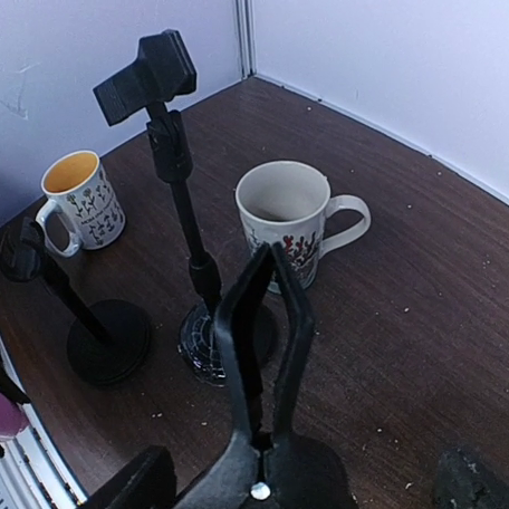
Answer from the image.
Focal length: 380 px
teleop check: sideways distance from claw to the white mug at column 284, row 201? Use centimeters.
left: 2 cm
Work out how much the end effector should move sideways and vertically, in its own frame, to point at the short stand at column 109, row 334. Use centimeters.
left: 22 cm, down: 15 cm
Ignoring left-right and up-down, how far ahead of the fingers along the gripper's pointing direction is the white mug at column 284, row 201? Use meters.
roughly 0.35 m
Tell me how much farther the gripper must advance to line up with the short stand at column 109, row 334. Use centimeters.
roughly 27 cm
